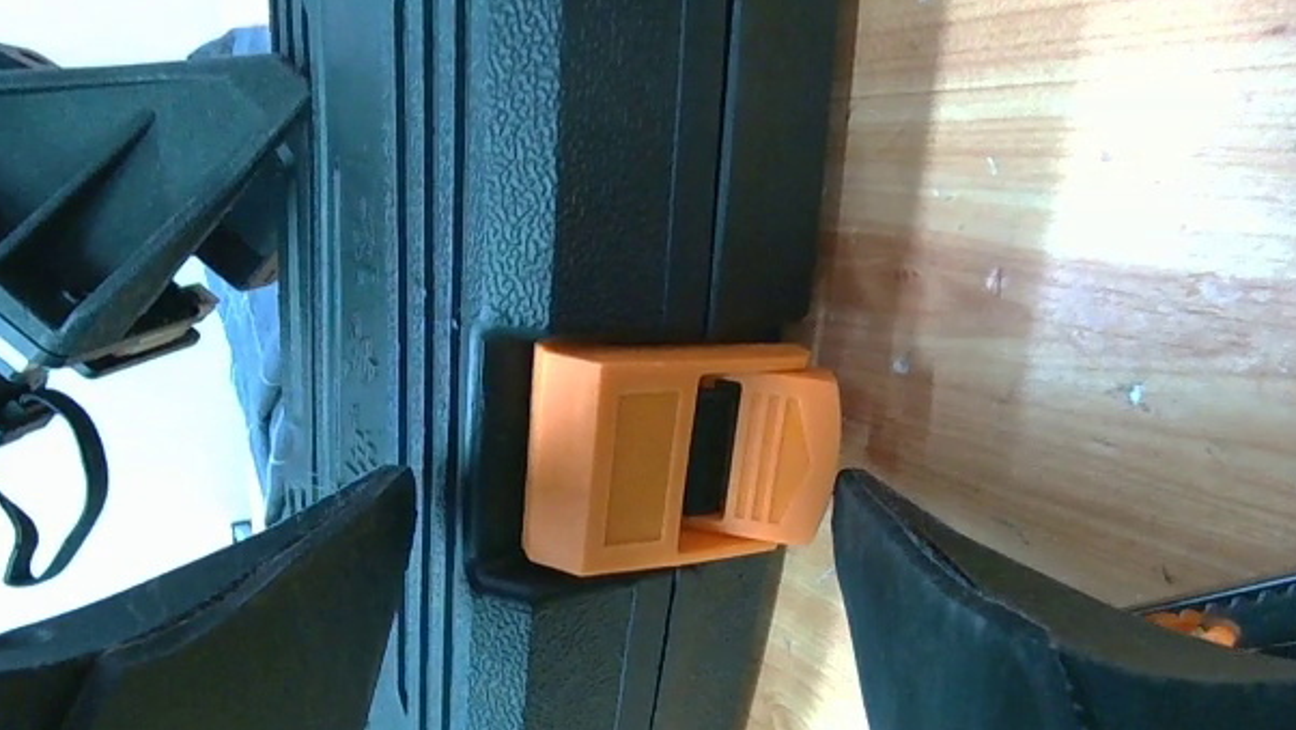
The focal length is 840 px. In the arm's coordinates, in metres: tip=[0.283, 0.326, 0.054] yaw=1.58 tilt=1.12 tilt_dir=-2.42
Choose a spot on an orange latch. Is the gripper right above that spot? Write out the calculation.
Orange latch: at (612, 412)
Where the gripper would land: (620, 489)
Offset right in the image ~ 0.016 m
Offset up in the image ~ 0.017 m
Image right, in the arm's axes = (cos(yaw), sin(yaw)) = (cos(1.58), sin(1.58)) = (-0.009, 1.000)
Image up, in the arm's axes = (-sin(yaw), cos(yaw)) = (-1.000, -0.009)
Move = offset right * image right + offset up * image up = 0.016 * (-0.009, 1.000) + 0.017 * (-1.000, -0.009) = (-0.017, 0.016) m
Target = tip + move = (0.283, 0.326) + (-0.017, 0.016) = (0.266, 0.342) m
Length of the move = sqrt((-0.017)**2 + 0.016**2) = 0.023 m
Lined up (within 0.02 m)? 0.023 >= 0.02, so no
